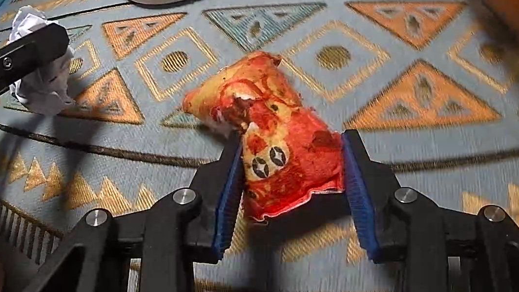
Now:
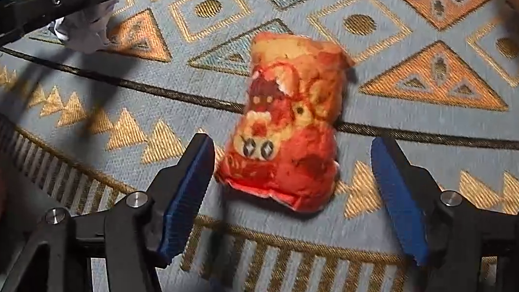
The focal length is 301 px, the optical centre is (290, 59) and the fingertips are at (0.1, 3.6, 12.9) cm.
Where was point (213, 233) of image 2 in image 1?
out of view
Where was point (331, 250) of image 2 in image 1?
out of view
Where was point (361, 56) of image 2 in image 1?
[339, 91]
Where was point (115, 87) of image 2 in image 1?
[92, 155]
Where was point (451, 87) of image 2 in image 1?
[439, 107]
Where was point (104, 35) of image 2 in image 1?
[64, 95]
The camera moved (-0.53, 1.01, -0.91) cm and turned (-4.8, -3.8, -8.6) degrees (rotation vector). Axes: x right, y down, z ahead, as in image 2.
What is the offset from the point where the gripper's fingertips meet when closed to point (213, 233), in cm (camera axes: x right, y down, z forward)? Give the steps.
Match in image 1: out of view, so can't triangulate
Depth by eye ~ 12.0 cm
Right of the camera ~ -3.6 cm
Down from the camera ~ 8.1 cm
From the fingertips = (right, down, depth) - fingertips = (-3.6, 8.1, 12.0) - (0.1, 3.6, 12.9) = (-3.7, 4.5, -0.9) cm
Between the fingers? no
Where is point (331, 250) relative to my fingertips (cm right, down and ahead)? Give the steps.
Match in image 1: out of view, so can't triangulate
Depth by eye ~ 11.2 cm
Right of the camera ~ 1.8 cm
Down from the camera ~ 8.4 cm
From the fingertips = (right, down, depth) - fingertips = (1.8, 8.4, 11.2) - (0.1, 3.6, 12.9) = (1.7, 4.8, -1.7) cm
Between the fingers? no
